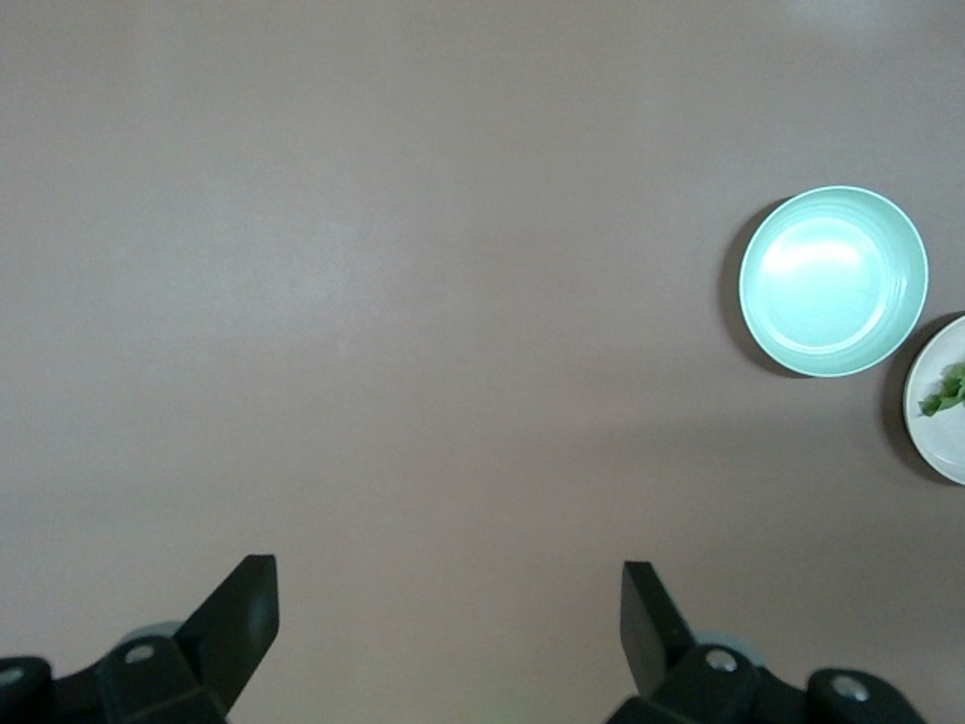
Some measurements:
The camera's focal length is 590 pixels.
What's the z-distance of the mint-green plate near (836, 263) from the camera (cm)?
The mint-green plate near (836, 263) sits about 62.5 centimetres away.

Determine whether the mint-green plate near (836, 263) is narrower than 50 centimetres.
Yep.

